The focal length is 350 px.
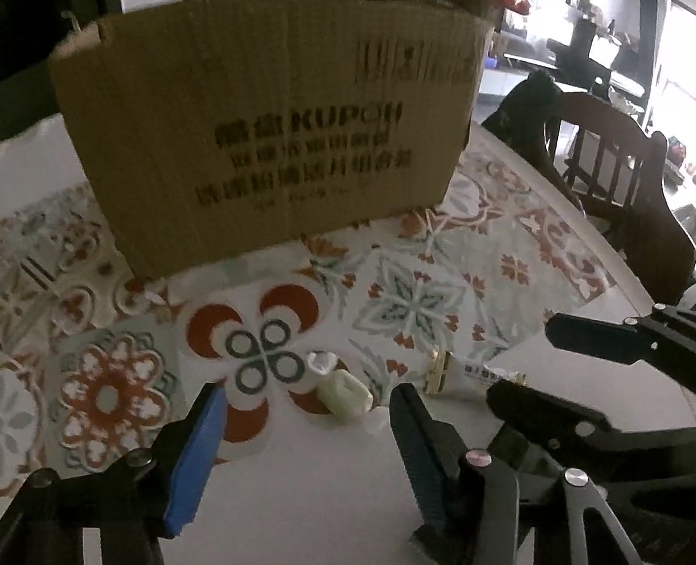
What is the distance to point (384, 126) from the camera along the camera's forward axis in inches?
7.22

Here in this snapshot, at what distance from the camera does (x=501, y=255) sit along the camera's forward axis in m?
0.242

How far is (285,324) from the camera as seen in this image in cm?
18.9

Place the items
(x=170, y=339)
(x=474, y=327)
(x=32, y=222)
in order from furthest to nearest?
(x=32, y=222)
(x=474, y=327)
(x=170, y=339)

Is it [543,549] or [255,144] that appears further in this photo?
[255,144]

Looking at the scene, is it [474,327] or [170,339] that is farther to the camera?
[474,327]

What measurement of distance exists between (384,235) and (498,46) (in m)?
2.608

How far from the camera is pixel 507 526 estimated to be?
51 millimetres

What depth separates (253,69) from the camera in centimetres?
12.8

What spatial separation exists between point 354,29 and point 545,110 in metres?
0.442

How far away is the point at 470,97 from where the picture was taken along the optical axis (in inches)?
7.40

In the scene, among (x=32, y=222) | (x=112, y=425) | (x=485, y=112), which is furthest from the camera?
(x=485, y=112)

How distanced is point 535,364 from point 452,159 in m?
0.144

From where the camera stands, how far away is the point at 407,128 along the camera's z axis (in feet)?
0.626

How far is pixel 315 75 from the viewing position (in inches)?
5.62

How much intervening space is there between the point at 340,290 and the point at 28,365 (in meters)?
0.206

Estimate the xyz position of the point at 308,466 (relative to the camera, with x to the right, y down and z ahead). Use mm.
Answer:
(-16, 83, 143)

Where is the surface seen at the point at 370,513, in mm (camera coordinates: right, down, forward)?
(12, 101, 132)

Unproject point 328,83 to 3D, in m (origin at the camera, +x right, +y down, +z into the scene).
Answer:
(-0.007, -0.095, 0.149)

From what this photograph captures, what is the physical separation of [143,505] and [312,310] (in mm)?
148

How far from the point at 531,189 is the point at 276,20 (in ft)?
0.943

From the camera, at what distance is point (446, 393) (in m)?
0.170
